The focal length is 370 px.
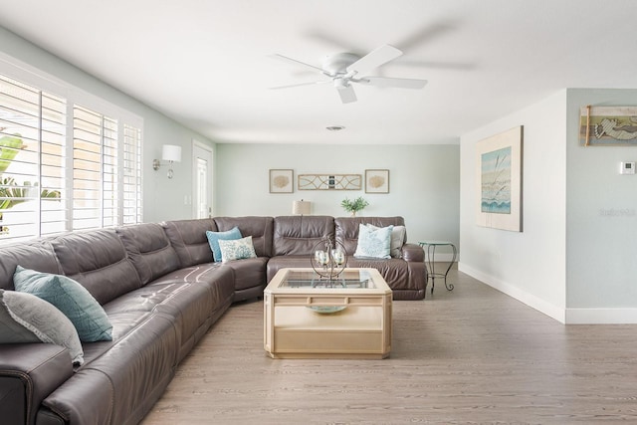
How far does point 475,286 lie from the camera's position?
5211 mm

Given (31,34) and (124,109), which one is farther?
(124,109)

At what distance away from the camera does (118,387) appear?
5.41ft

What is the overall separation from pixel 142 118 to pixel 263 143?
308cm

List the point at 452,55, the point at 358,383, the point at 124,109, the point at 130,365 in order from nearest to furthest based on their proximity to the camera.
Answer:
the point at 130,365
the point at 358,383
the point at 452,55
the point at 124,109

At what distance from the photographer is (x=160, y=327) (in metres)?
2.24

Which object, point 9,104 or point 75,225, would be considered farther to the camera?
point 75,225

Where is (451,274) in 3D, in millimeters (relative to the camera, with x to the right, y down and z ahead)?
(2185, 1015, 6117)

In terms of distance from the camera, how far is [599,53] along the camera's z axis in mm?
2775

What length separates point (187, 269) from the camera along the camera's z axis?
162 inches

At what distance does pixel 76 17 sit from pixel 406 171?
6065 mm

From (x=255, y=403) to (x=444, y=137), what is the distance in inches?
225

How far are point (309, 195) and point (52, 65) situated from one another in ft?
16.2

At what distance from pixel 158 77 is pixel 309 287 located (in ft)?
7.82

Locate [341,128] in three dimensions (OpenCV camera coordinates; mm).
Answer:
(365, -1304, 5801)

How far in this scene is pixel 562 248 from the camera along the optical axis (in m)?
3.70

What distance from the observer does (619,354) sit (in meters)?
2.86

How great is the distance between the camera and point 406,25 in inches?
92.8

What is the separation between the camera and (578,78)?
10.9 feet

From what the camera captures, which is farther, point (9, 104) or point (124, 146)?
point (124, 146)

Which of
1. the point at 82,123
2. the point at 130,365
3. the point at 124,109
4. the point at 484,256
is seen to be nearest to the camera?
the point at 130,365

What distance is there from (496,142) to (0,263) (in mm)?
5243

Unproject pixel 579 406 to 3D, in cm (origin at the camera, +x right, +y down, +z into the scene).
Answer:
(149, 110, 212)
